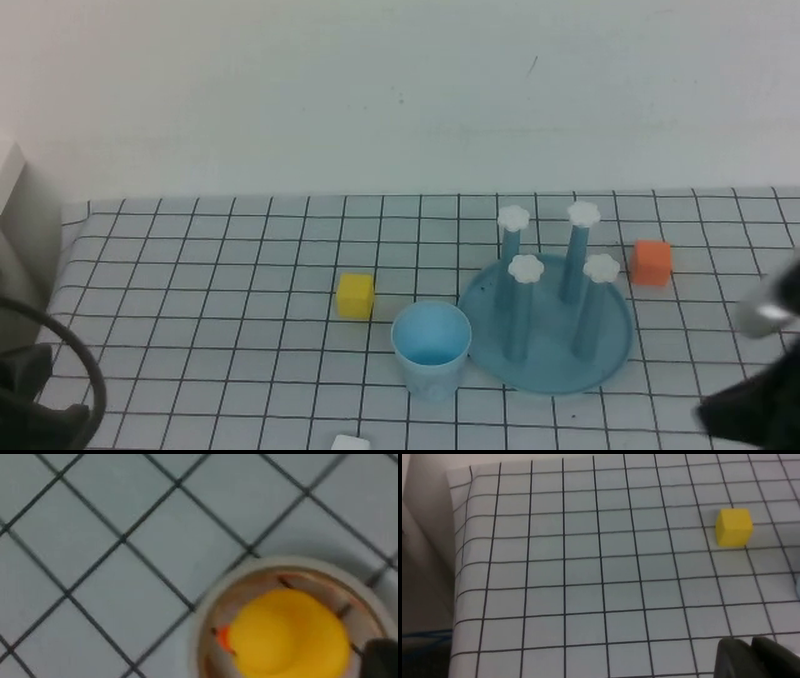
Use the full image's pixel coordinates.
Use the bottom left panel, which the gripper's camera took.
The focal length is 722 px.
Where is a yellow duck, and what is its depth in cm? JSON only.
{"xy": [288, 642], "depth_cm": 32.1}
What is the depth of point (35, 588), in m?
0.374
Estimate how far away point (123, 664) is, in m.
0.357
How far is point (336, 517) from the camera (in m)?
0.351
